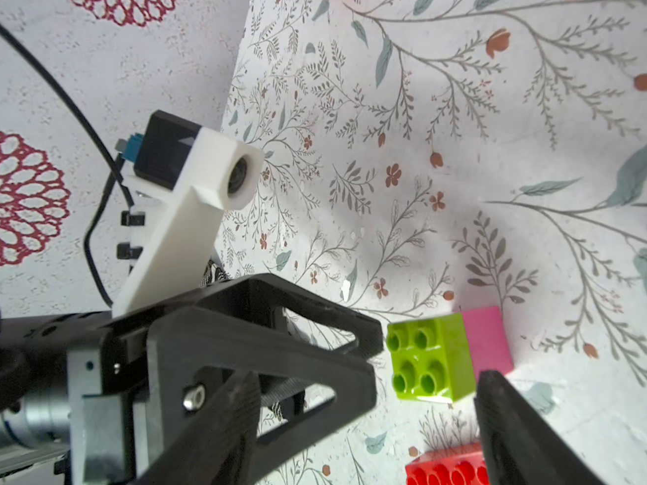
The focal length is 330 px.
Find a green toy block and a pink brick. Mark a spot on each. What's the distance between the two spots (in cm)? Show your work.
Green toy block: pixel (428, 345), depth ≈ 14.5 cm
Pink brick: pixel (487, 340), depth ≈ 16.5 cm
Offset in the image plane ≈ 3.4 cm
Depth offset = 16.5 - 14.5 = 2.0 cm
Total distance = √(offset in the image plane² + depth offset²) = √(3.4² + 2.0²) = 3.9 cm
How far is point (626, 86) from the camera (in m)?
0.152
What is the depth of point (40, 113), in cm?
47.1
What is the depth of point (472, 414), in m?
0.189
